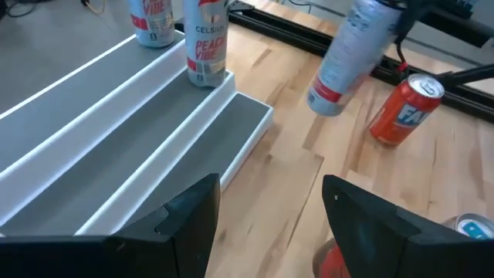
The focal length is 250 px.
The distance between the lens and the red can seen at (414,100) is 37.3 cm.
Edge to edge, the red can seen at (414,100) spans 6.4 cm.
